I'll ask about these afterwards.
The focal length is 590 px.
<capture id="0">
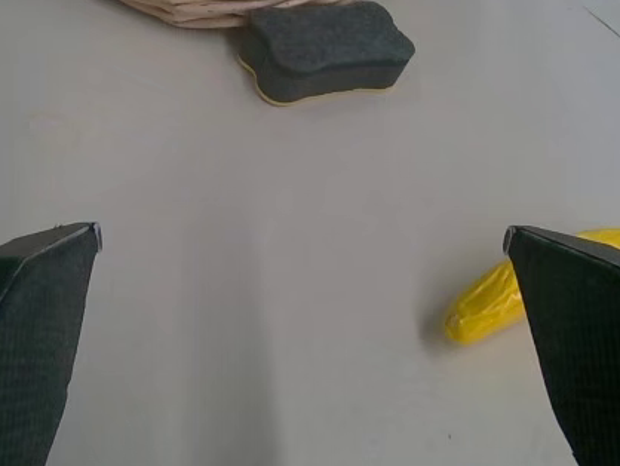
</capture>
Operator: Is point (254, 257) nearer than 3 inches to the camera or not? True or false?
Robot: False
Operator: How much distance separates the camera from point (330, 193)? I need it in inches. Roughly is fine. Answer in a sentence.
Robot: The range from the camera to point (330, 193) is 9 inches.
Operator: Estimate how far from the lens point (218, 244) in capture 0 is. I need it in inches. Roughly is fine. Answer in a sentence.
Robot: The distance from the camera to point (218, 244) in capture 0 is 8 inches.
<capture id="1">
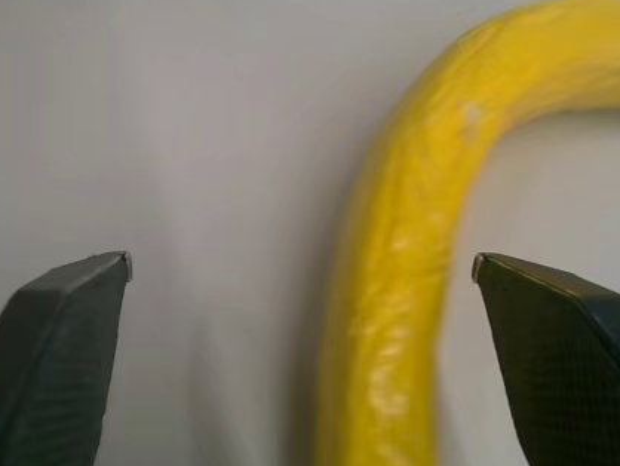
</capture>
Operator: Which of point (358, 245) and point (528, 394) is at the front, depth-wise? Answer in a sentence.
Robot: From the camera's viewpoint, the closer of point (358, 245) and point (528, 394) is point (528, 394).
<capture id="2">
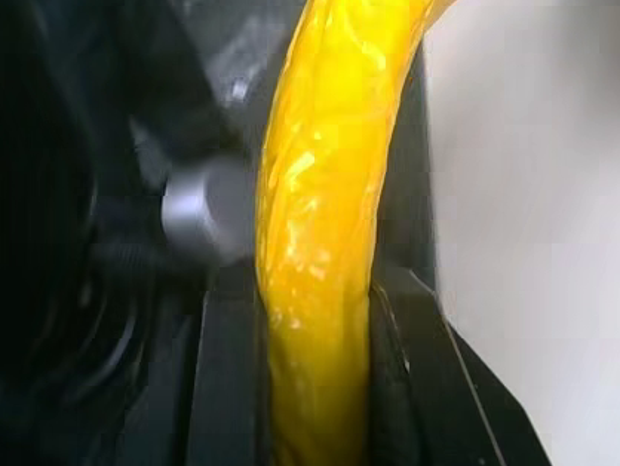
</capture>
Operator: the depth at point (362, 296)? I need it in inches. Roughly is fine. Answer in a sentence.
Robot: By my estimate, point (362, 296) is 3 inches from the camera.
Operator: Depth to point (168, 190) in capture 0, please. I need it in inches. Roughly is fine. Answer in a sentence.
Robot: Seen from the camera, point (168, 190) in capture 0 lies at a depth of 8 inches.
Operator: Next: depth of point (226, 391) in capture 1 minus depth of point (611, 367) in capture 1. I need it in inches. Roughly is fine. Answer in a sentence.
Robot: The difference in camera distance, point (226, 391) in capture 1 minus point (611, 367) in capture 1, is 2 inches.
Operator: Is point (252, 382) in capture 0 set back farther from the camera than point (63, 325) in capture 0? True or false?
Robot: True
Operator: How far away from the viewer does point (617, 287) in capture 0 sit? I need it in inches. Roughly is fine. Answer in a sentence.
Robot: Measured from the camera, point (617, 287) in capture 0 is 3 inches away.
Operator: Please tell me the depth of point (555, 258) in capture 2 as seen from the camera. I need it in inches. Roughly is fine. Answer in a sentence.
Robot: Measured from the camera, point (555, 258) in capture 2 is 10 inches away.
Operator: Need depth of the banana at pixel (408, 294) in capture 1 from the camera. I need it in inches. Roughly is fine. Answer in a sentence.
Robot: Relative to the camera, the banana at pixel (408, 294) in capture 1 sits at a depth of 4 inches.
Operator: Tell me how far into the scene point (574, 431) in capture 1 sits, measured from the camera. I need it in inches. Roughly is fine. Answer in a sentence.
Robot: Point (574, 431) in capture 1 sits 3 inches from the camera.
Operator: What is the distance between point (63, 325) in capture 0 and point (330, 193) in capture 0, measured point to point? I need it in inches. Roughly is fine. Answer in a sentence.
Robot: The estimated distance from point (330, 193) in capture 0 to point (63, 325) in capture 0 is 6 inches.
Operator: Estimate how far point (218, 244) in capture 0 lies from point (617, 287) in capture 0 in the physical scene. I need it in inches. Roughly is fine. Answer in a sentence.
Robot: The segment joining point (617, 287) in capture 0 and point (218, 244) in capture 0 has a length of 5 inches.
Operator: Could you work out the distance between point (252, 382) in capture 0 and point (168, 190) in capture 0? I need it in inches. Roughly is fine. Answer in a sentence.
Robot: The Euclidean distance from point (252, 382) in capture 0 to point (168, 190) in capture 0 measures 3 inches.
